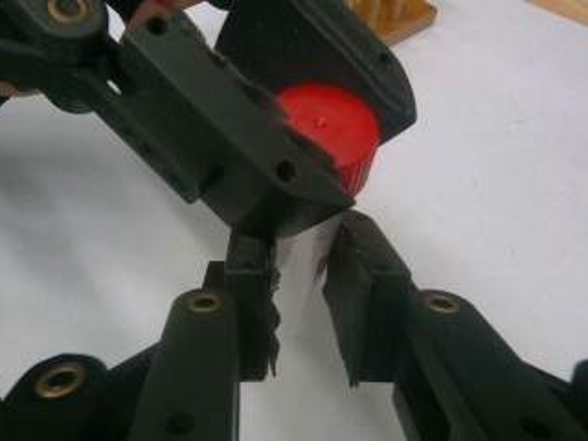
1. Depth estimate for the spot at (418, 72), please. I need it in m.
0.325m
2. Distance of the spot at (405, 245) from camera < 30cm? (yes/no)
yes
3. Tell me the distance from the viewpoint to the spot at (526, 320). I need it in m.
0.214m
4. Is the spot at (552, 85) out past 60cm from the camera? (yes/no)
no
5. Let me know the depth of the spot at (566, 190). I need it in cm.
26.3cm
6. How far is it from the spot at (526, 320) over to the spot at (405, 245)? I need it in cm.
7.0cm
